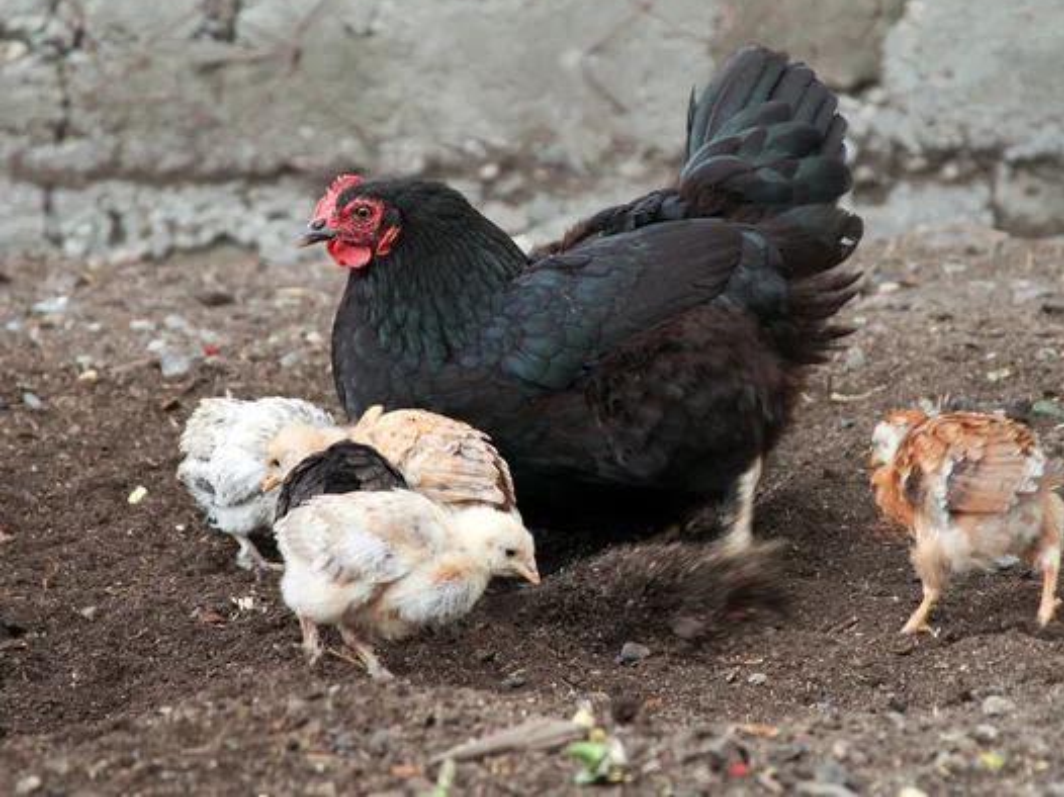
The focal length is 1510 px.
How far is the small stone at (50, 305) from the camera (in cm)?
612.1
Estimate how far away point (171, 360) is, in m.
5.449
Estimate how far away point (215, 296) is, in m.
6.242
